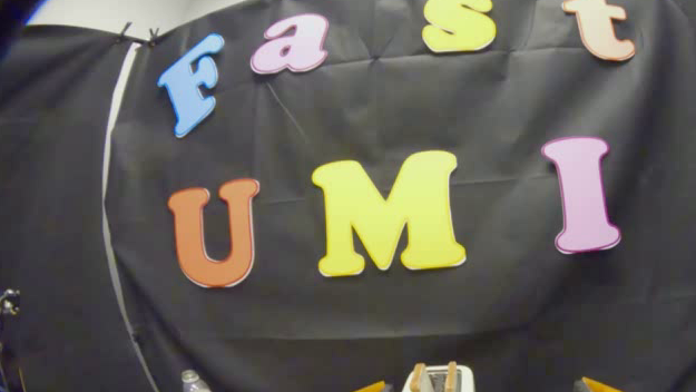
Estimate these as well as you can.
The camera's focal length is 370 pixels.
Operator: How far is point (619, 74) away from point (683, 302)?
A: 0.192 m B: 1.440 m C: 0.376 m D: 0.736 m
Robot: D
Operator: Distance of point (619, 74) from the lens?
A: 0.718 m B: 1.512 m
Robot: A
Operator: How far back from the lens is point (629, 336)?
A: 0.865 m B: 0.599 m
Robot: B
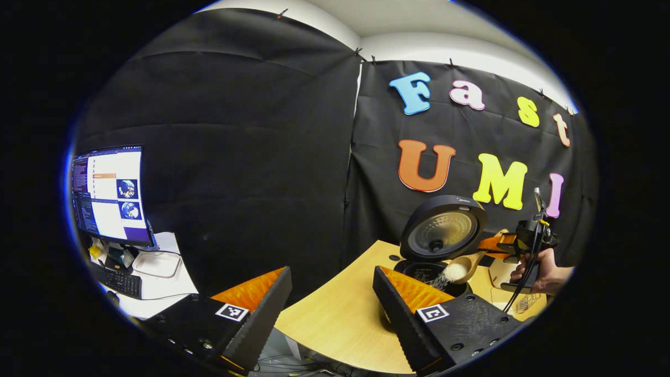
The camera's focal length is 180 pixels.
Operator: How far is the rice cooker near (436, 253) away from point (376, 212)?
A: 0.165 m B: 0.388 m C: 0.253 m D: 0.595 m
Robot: D
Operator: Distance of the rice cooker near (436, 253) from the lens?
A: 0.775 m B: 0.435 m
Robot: B
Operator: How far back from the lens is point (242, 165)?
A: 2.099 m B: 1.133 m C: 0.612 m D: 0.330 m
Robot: C
